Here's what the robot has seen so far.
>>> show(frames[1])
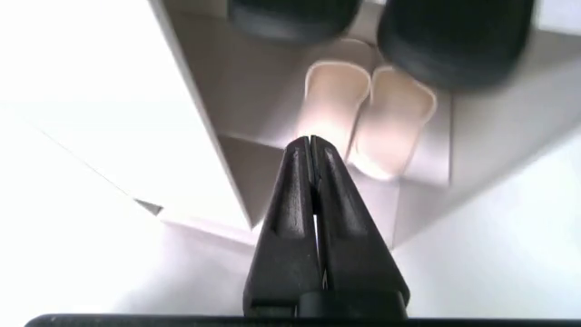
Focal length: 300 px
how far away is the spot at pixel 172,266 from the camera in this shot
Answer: 712 millimeters
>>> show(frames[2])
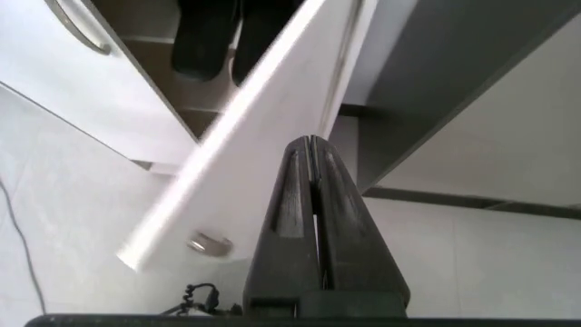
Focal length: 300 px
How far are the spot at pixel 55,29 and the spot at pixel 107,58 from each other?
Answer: 63 millimeters
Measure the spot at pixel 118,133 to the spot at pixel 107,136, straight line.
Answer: 64 millimeters
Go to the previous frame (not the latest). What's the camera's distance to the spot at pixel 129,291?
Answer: 707 millimeters
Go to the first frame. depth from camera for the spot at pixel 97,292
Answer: 710 millimeters
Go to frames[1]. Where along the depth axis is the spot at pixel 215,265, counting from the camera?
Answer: 697 millimeters
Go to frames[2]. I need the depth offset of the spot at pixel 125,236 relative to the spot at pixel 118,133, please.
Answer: 259 millimeters
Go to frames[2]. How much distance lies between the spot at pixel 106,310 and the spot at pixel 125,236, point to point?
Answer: 232 millimeters
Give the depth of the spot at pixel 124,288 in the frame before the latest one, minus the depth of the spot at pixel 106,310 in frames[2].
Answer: -236 millimeters
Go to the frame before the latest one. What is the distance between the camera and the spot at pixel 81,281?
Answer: 720 millimeters
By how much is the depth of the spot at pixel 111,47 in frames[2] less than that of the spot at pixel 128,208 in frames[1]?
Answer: 385 millimeters
